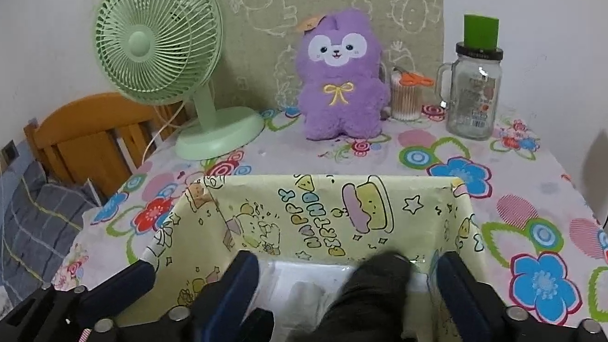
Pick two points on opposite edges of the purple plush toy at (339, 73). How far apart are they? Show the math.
Physical span ≈ 12.6 cm
Edges: (298, 76), (379, 72)
Apparent span = √((379 − 298)² + (76 − 72)²) = 81 px
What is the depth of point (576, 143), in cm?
53.1
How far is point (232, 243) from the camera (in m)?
0.228
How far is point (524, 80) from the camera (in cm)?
47.2
